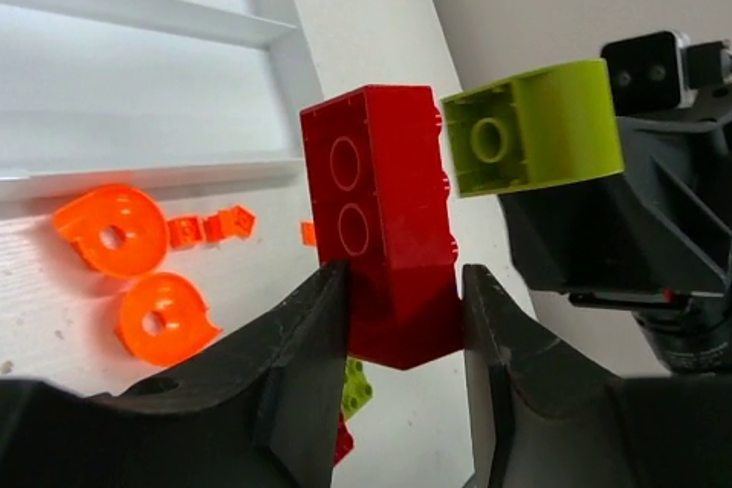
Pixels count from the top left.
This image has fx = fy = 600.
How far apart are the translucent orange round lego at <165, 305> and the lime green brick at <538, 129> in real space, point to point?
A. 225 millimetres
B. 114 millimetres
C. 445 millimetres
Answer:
A
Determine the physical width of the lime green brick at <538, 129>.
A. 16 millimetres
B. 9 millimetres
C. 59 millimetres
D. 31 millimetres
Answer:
D
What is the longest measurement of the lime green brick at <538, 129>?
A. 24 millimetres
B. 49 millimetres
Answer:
B
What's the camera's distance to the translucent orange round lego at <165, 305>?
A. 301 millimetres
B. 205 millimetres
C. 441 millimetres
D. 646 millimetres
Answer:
A
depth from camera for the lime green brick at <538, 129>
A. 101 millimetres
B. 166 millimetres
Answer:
B
